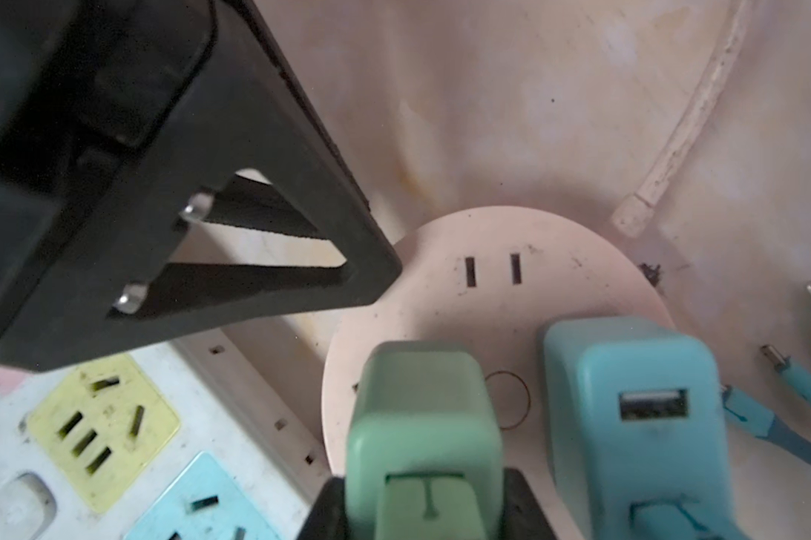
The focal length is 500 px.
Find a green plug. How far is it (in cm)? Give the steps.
Pixel: (426, 432)
Edge pixels: (346, 511), (501, 511)
Apparent size = 501 - 346 = 155 px
Actual size ≈ 2.5 cm
Distance from the camera = focal length · actual size / apparent size = 500 · 2.5 / 155 = 8.1 cm
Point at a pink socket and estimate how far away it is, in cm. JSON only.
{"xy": [501, 268], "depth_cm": 13.9}
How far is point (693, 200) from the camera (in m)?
0.167
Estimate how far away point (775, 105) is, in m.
0.169
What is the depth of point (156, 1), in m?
0.062
